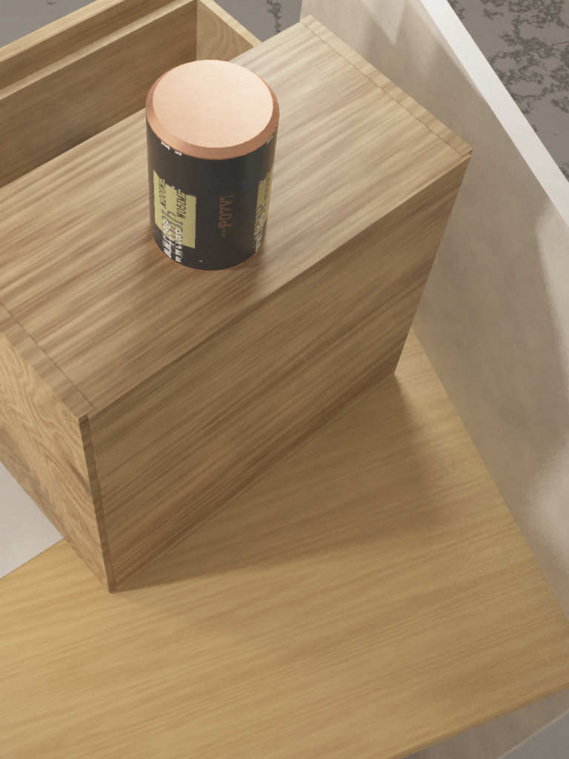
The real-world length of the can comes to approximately 4.9 inches.
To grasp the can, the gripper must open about 2.8 inches.
